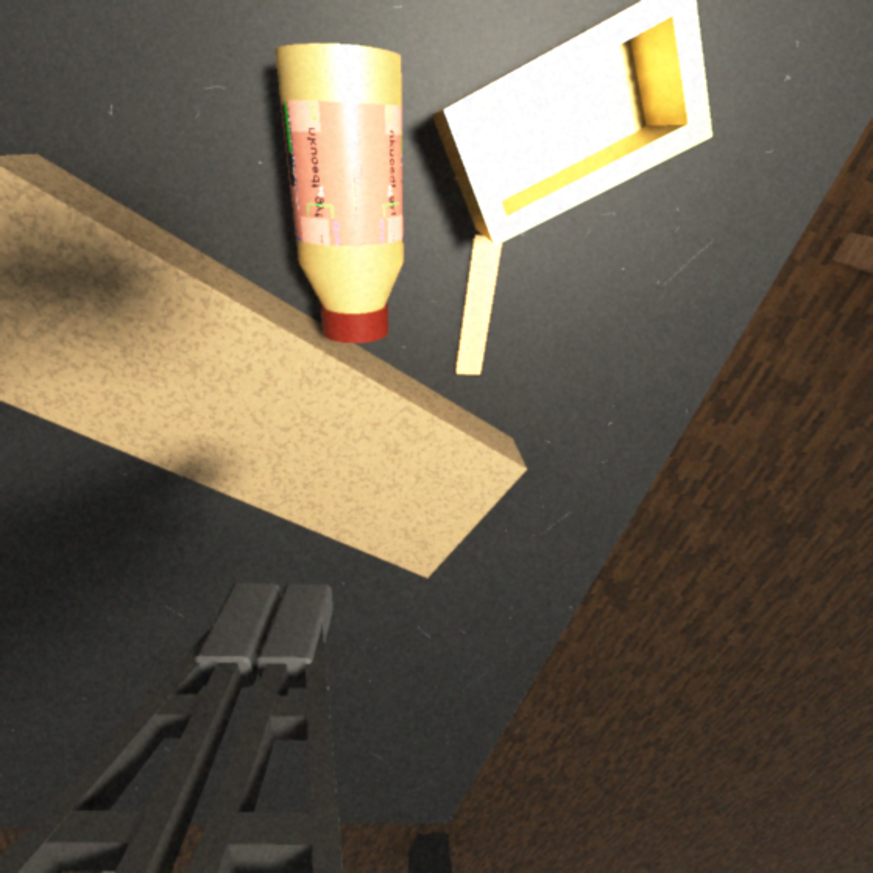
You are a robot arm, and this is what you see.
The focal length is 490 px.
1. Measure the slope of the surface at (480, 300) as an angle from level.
0°
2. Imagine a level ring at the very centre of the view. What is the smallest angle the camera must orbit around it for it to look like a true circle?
32°
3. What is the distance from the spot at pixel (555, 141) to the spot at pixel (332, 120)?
10 centimeters
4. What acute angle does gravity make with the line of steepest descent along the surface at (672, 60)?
2°
